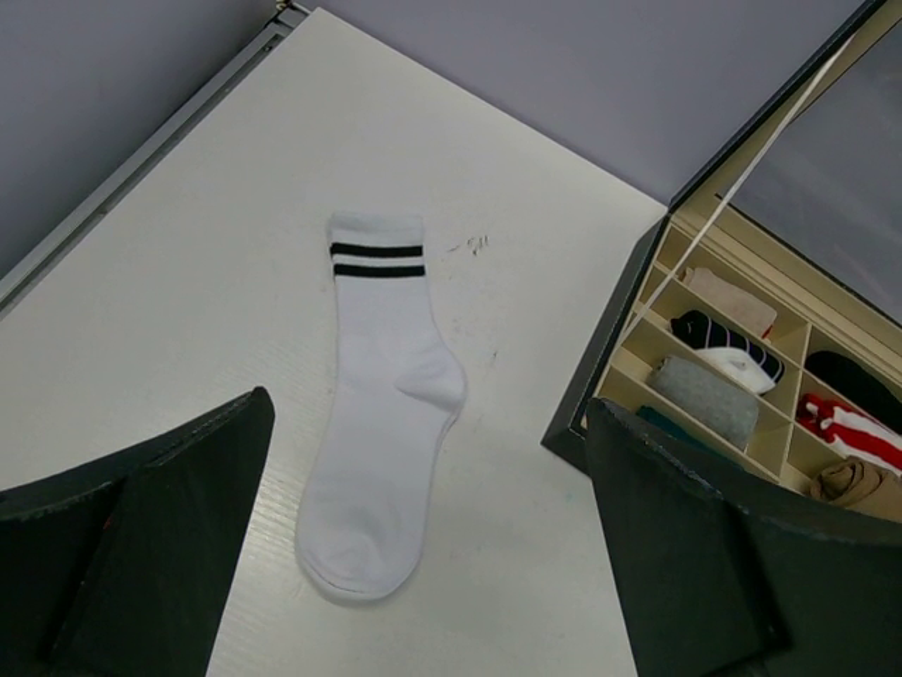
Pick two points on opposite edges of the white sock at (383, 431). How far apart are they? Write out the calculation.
Actual size ≈ 28.1 cm
Endpoints: (365, 601), (407, 225)
Apparent size = sqrt((407 - 365)^2 + (601 - 225)^2) = 378 px
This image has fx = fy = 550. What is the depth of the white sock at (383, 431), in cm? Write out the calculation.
Depth = focal length * actual size / apparent size = 550 * 28.1 / 378 = 40.9 cm
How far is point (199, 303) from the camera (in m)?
0.382
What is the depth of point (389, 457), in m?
0.374
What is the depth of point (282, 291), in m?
0.406
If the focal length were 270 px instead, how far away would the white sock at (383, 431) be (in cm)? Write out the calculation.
Depth = focal length * actual size / apparent size = 270 * 28.1 / 378 = 20.1 cm
